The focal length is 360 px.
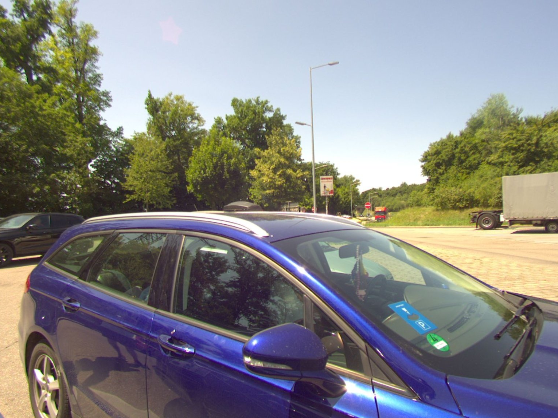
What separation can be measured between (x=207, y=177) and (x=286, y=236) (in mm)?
32435

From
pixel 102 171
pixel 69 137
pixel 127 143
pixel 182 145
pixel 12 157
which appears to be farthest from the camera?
pixel 182 145

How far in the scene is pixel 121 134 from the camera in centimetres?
4161

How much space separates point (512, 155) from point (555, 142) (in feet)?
11.8

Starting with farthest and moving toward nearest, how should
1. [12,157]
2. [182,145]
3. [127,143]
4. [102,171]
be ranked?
[182,145] → [127,143] → [102,171] → [12,157]

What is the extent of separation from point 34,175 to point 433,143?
47.5 meters

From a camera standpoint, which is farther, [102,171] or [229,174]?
[102,171]

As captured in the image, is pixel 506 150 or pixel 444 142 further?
pixel 444 142

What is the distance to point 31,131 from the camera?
29059 millimetres

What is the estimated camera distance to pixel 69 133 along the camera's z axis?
29428 mm

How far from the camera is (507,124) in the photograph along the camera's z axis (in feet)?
146

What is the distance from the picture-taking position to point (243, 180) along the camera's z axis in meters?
38.0

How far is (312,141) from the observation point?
2738cm

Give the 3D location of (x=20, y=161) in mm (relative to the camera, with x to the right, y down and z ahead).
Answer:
(-19507, -3505, 26327)

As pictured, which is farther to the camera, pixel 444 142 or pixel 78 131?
pixel 444 142

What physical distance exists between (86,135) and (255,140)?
40.6 metres

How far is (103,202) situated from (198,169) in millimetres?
11691

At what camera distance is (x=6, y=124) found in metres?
25.8

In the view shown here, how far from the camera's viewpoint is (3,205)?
25.3 meters

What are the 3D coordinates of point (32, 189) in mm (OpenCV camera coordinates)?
(-16557, -1299, 23524)

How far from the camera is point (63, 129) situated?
29.1 m

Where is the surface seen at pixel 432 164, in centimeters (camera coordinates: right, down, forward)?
(1977, -555, 4833)

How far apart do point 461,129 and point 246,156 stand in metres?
35.9
